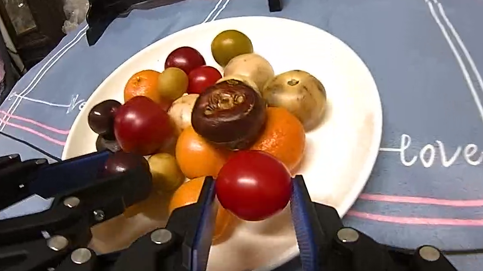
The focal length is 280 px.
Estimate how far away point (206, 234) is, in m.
0.092
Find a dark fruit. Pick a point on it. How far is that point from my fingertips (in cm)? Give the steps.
Where the fingertips would meet: at (257, 190), depth ~ 12.9 cm
Dark fruit: at (230, 112), depth ~ 14.6 cm
Forward = object depth - fingertip depth = 14.6 - 12.9 = 1.7 cm
Right of the fingertips ~ -1.4 cm
Down from the fingertips ~ -3.8 cm
Total distance = sqrt(forward**2 + right**2 + down**2) = sqrt(1.7**2 + (-1.4)**2 + (-3.8)**2) = 4.4 cm
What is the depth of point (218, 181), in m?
0.113
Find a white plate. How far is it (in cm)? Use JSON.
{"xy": [342, 148], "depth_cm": 17.2}
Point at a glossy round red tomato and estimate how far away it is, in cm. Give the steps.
Pixel: (203, 78)
Edges: (187, 88), (215, 68)
Size in the image = sqrt((215 - 187)**2 + (88 - 68)**2) = 34 px
Real size ~ 2.8 cm
Distance from the camera = focal length * real size / size in the image = 280 * 2.8 / 34 = 23.1 cm
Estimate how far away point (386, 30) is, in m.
0.266
